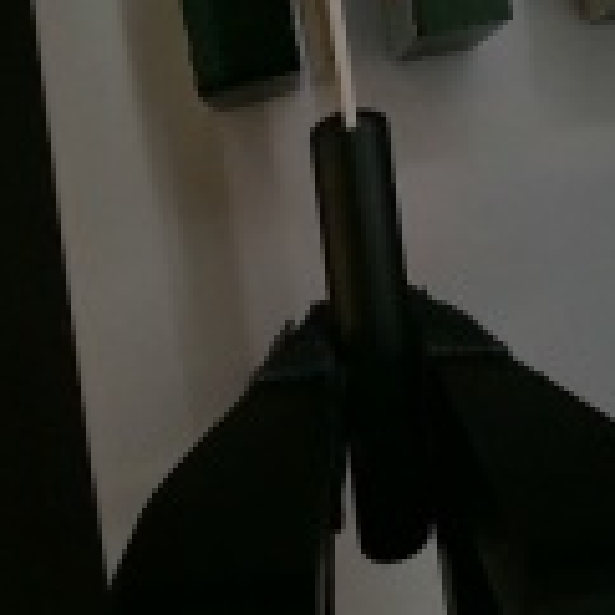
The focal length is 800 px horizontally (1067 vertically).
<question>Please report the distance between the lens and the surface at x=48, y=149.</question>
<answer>Approx. 188 mm</answer>
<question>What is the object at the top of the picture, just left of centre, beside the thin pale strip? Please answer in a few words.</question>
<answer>A dark green block</answer>
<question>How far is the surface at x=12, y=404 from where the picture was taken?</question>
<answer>Approx. 192 mm</answer>
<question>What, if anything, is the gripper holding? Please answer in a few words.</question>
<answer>A dark cylindrical rod or handle</answer>
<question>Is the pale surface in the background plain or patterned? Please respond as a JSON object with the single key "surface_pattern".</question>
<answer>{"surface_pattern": "plain"}</answer>
